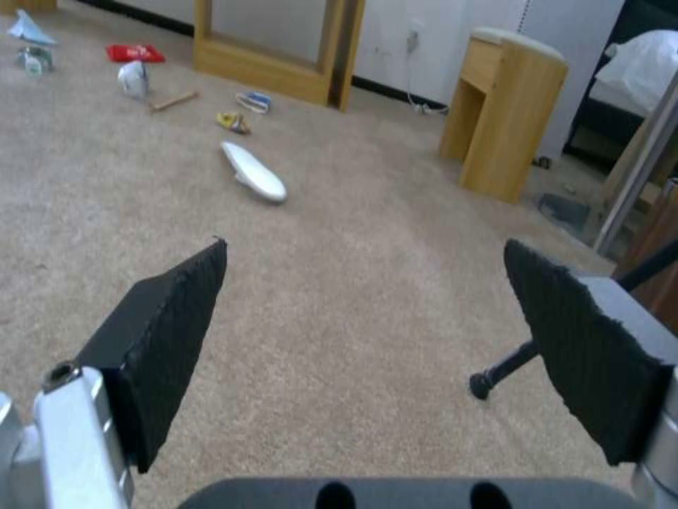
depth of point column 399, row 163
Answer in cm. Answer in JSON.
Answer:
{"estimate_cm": 126.1}
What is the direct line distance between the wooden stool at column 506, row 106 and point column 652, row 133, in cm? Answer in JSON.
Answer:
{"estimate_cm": 56.2}
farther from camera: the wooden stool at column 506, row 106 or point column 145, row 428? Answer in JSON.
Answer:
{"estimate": "wooden stool at column 506, row 106"}
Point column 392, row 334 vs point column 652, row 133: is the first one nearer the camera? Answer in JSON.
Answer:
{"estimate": true}
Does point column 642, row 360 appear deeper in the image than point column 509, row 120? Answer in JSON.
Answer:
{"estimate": false}
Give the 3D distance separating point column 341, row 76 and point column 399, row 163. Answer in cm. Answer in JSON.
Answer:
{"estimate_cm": 50.8}
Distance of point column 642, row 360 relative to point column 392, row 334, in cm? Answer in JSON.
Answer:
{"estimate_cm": 50.9}
